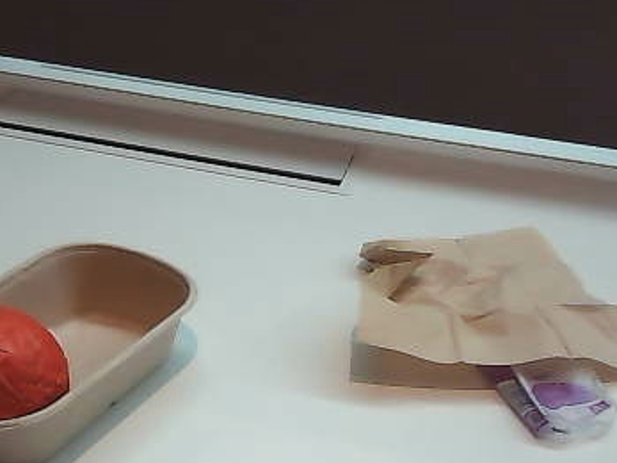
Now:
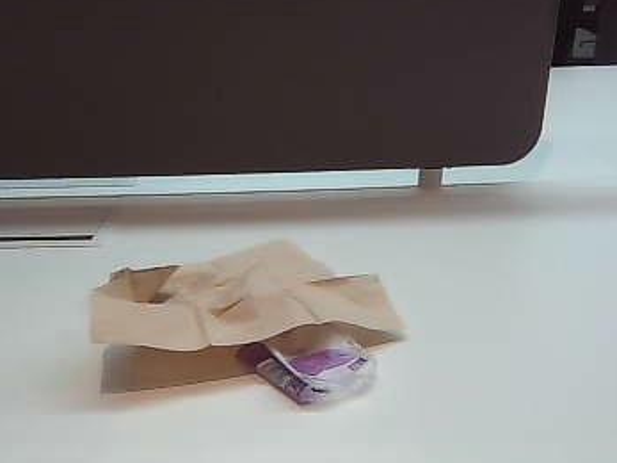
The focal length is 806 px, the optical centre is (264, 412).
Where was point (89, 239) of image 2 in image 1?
[338, 185]
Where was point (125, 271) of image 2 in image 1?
[382, 251]
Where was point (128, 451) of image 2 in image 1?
[376, 454]
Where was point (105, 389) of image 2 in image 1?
[353, 375]
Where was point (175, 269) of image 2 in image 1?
[429, 256]
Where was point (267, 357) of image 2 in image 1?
[510, 378]
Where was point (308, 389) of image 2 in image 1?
[548, 426]
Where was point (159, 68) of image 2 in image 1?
[443, 14]
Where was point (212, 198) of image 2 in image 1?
[460, 152]
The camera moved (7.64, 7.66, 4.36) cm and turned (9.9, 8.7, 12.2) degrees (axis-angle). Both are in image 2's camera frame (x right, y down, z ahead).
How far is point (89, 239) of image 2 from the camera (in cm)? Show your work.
Same point in image 1: (338, 185)
Lens distortion: small
Corrected for the turn = (338, 185) rotated by (-9.9, -8.7, -12.2) degrees = (182, 331)
Shift in x = 182 - 89 = 93 px
Pixels from centre = 182 - 264 = -82 px
Depth = (focal length × move right - pixels from centre × move ahead) / shift = (806 × 7.64 - (-82) × 4.36) / 93 = (6157.84 - (-357.52)) / 93 = 6515.36 / 93 = 70.1 cm
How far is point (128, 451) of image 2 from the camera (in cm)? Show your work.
Same point in image 1: (376, 454)
Lens distortion: small
Corrected for the turn = (376, 454) rotated by (-9.9, -8.7, -12.2) degrees = (276, 582)
Shift in x = 276 - 128 = 148 px
Pixels from centre = 276 - 264 = 12 px
Depth = (focal length × move right - pixels from centre × move ahead) / shift = (806 × 7.64 - 12 × 4.36) / 148 = (6157.84 - 52.32) / 148 = 6105.52 / 148 = 41.3 cm
